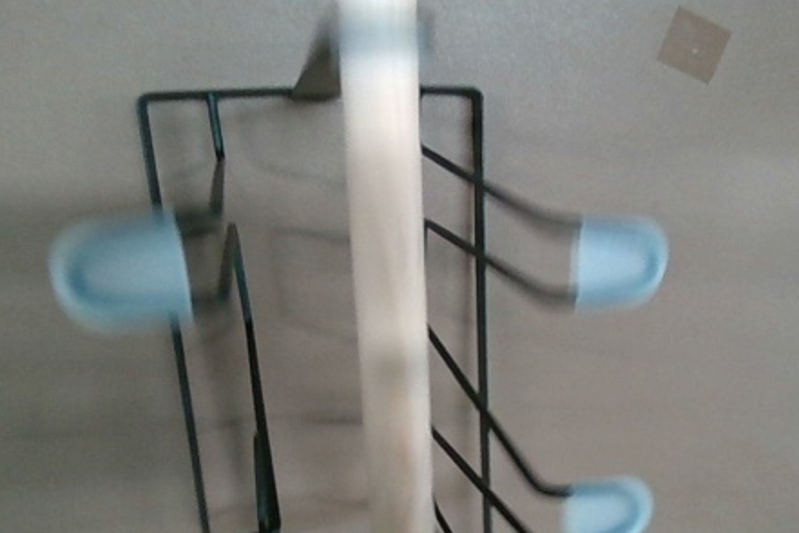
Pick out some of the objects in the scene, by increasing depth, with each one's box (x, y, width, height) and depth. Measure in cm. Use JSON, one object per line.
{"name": "light blue cup", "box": [49, 210, 145, 122], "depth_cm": 14.2}
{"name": "light blue cup", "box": [571, 216, 98, 94], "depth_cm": 16.7}

